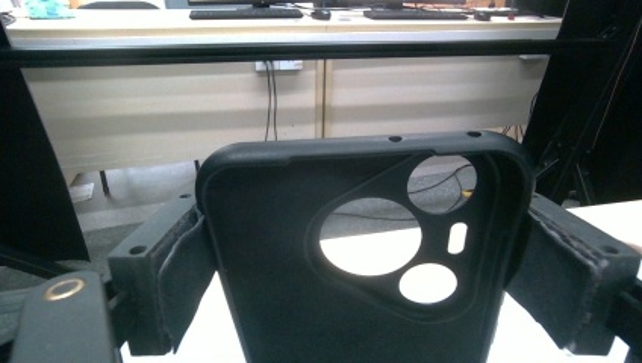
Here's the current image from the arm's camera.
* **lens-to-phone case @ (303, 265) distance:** 8.6 cm
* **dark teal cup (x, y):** not visible
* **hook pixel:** no hook in view
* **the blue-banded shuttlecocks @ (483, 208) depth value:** not in the image
